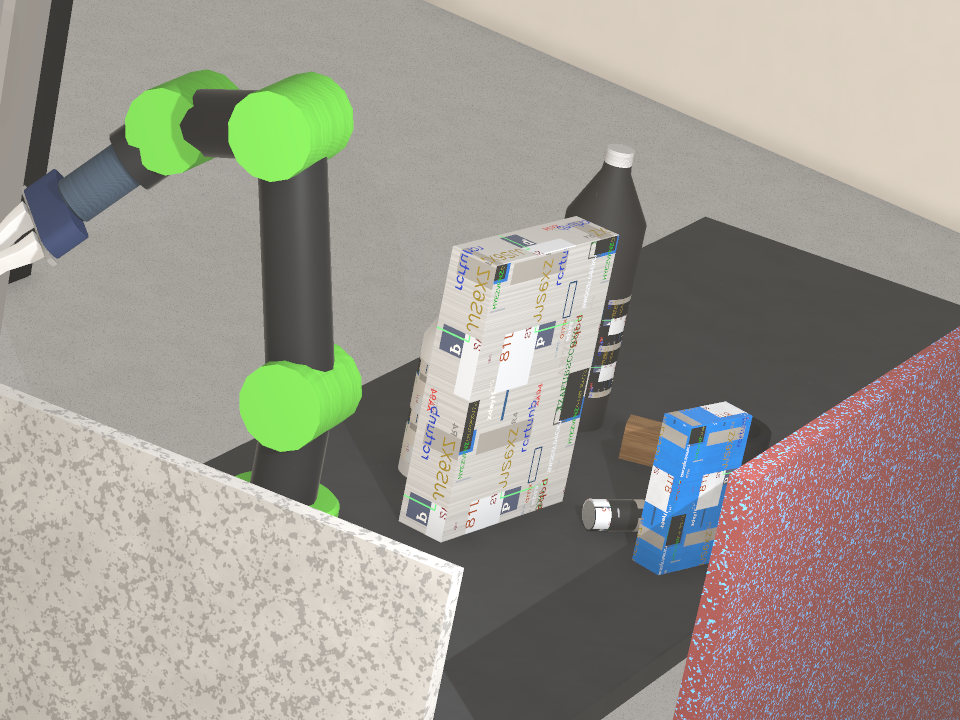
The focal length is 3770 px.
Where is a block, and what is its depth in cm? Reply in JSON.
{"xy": [640, 440], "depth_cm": 402.2}
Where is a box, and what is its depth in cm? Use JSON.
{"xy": [689, 485], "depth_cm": 374.0}
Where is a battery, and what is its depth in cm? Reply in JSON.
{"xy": [612, 514], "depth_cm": 382.4}
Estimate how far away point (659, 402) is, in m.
4.21
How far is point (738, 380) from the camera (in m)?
4.32
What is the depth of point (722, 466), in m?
3.77
